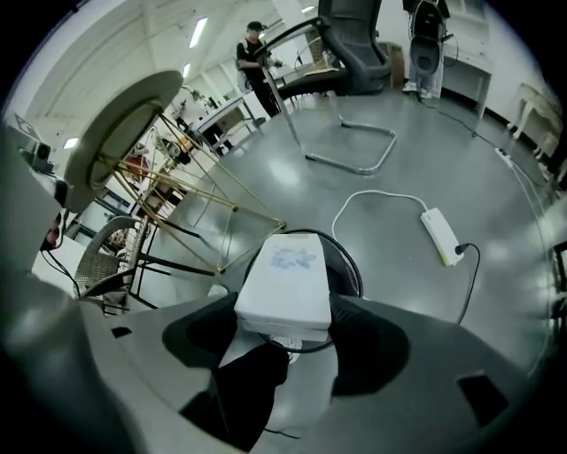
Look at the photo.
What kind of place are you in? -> An indoor workshop or lab-like room
is the spot at (395,189) more distant from the lens than the spot at (368,159)
Write 1 for yes and 0 for no. -> 0
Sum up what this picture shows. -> A wide-angle view of a gripper holding a white box above the floor of a bright room with chairs, tables and a person in the background.
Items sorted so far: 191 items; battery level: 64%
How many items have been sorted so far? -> 191 items
For my depth test, please say which of the white box at (283,279) and the spot at (250,139) is the farther object. -> The spot at (250,139)
How far would I have to move to get from the spot at (368,159) to the white box at (283,279) in a straight line? -> 825 millimetres
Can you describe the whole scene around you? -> A white box with a bluish pattern on top is held between dark gripper fingers, above a dark round-rimmed object on a shiny grey floor. Around it are a black office chair, a round-topped table with thin gold legs, and cables on the floor. A person in dark clothes and a cap stands in the background near some tables.
